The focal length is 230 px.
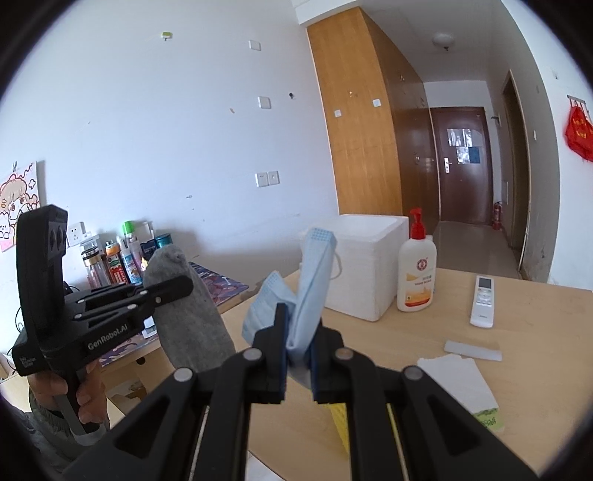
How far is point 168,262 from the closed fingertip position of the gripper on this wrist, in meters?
0.127

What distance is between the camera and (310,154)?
5.328 ft

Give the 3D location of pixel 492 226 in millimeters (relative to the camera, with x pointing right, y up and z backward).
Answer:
(3298, 434, -2771)

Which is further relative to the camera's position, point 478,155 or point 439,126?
point 439,126

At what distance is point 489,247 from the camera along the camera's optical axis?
211.8 centimetres

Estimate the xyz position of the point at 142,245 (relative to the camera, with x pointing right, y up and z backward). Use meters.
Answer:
(-0.658, 0.030, -0.807)

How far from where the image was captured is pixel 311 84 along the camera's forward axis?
1.531 metres

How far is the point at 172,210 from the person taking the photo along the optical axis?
95.8cm

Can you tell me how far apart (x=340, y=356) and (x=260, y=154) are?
4.592 feet

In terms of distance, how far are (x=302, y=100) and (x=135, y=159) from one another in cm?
129.8

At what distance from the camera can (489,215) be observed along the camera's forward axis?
2.794 meters

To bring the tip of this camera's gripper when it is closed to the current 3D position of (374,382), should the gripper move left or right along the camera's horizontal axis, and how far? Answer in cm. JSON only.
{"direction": "right", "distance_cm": 2.4}

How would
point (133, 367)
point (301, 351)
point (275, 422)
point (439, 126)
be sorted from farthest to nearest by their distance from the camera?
point (439, 126) > point (133, 367) > point (275, 422) > point (301, 351)

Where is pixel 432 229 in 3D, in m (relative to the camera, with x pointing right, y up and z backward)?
(1.942, 0.325, -2.834)

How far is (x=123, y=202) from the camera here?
771mm

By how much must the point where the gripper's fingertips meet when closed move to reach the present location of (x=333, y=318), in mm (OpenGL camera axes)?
(71, -95, -304)

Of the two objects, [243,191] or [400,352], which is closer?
[400,352]

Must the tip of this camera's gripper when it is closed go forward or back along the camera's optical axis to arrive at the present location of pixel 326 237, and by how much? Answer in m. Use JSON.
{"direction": "back", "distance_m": 0.020}

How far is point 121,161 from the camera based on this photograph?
28.58 inches

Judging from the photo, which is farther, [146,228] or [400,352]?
[146,228]

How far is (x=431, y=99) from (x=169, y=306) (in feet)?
14.460

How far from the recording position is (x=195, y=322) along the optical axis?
192 mm

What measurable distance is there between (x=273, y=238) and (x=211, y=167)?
1.988ft

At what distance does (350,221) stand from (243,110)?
1087 mm

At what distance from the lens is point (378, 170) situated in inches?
63.48

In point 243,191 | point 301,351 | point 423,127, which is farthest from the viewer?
point 423,127

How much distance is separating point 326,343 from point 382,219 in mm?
449
